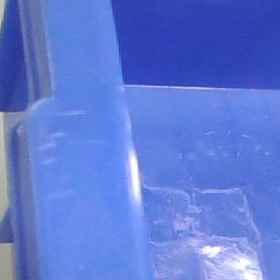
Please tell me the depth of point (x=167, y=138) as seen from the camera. 0.343 meters
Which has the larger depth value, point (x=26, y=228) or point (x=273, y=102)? point (x=273, y=102)
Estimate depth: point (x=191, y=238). 0.309 meters
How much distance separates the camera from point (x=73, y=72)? 0.104 meters
